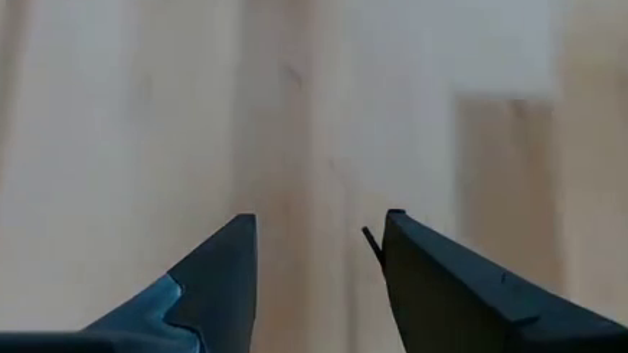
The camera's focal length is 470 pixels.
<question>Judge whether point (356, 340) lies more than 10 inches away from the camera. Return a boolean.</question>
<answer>False</answer>
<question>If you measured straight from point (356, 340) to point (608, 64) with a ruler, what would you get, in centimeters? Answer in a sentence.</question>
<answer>Going straight from point (356, 340) to point (608, 64) covers 16 centimeters.</answer>
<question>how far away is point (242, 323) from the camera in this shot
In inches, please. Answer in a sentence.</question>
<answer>The camera sees point (242, 323) at a depth of 3 inches.</answer>
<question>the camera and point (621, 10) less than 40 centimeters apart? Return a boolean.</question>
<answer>True</answer>
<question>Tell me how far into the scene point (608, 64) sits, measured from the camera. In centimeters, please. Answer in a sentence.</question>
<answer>Measured from the camera, point (608, 64) is 20 centimeters away.</answer>
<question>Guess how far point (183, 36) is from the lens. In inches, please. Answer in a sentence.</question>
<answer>The z-distance from the camera to point (183, 36) is 7 inches.</answer>
